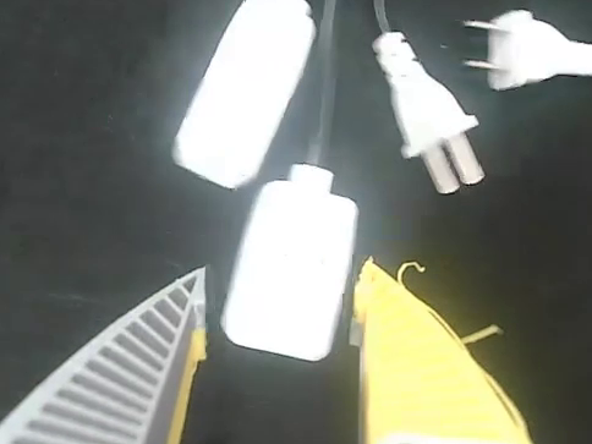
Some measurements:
Question: How much distance separates the camera from the socket @ (286,229)? Give it in cm. Digits only.
Answer: 15.1

Question: Estimate how far from the lens the spot at pixel (314,191) is. Give it in cm. Digits only.
Answer: 15.5

Question: What's the range from the camera to the spot at pixel (503,69)? Give it in cm. Digits only.
Answer: 18.2

Question: which one is more distant the spot at pixel (278,184) or the spot at pixel (59,438)
Answer: spot at pixel (278,184)

Question: Camera-to-spot at pixel (38,325) range? Give it in cm. Digits only.
Answer: 15.8

